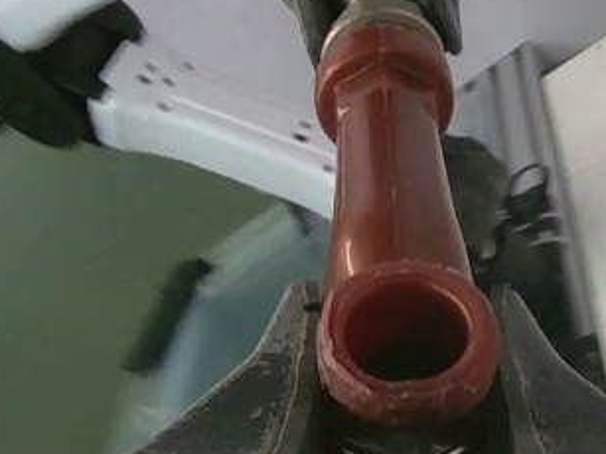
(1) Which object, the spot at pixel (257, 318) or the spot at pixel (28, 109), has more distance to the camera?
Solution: The spot at pixel (257, 318)
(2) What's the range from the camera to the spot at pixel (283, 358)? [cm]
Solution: About 11.0 centimeters
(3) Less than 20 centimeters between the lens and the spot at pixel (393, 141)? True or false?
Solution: True
